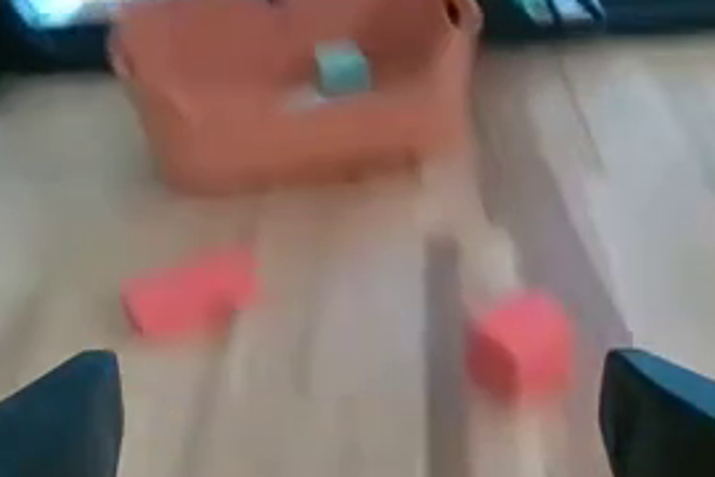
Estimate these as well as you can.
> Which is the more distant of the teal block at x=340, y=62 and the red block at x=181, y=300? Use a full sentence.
Of the two, the teal block at x=340, y=62 and the red block at x=181, y=300, the farther is the teal block.
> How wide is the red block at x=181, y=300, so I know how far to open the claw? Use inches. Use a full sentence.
The breadth of the red block at x=181, y=300 is about 1.3 in.
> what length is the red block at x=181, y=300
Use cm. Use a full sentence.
Physically, the red block at x=181, y=300 is about 6.2 cm in length.
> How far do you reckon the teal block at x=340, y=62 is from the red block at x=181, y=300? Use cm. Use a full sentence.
The distance of the teal block at x=340, y=62 from the red block at x=181, y=300 is about 22.3 cm.
